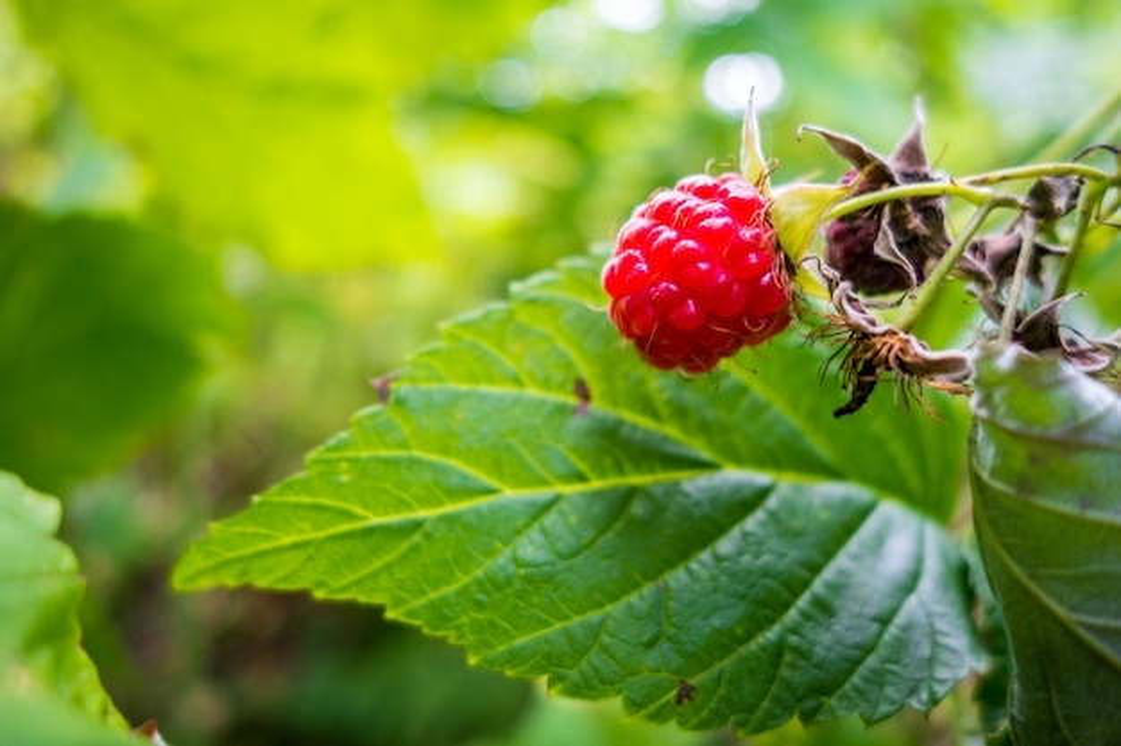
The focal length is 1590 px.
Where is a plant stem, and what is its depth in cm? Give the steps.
Location: (921, 192)
Opposite edges: (826, 213), (1018, 197)
Size in pixels = sqrt((1018 - 826)**2 + (213 - 197)**2) = 193 px
Actual size ~ 1.5 cm
Depth = focal length * actual size / size in pixels = 1590 * 1.5 / 193 = 12.4 cm
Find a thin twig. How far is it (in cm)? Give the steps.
Location: (942, 271)
Opposite edges: (899, 330), (989, 203)
Size in pixels = sqrt((989 - 899)**2 + (330 - 203)**2) = 156 px
Actual size ~ 1.2 cm
Depth = focal length * actual size / size in pixels = 1590 * 1.2 / 156 = 12.2 cm
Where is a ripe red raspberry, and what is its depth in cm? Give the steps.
Location: (699, 274)
Opposite edges: (658, 367), (742, 178)
Size in pixels = sqrt((742 - 658)**2 + (367 - 178)**2) = 207 px
Actual size ~ 1.7 cm
Depth = focal length * actual size / size in pixels = 1590 * 1.7 / 207 = 13.1 cm
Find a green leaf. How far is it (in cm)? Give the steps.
Location: (631, 521)
Opposite edges: (217, 526), (958, 575)
Size in pixels = sqrt((958 - 217)**2 + (575 - 526)**2) = 743 px
Actual size ~ 6.5 cm
Depth = focal length * actual size / size in pixels = 1590 * 6.5 / 743 = 13.9 cm
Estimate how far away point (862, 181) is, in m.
0.129
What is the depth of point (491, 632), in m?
0.133
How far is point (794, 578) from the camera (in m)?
0.139
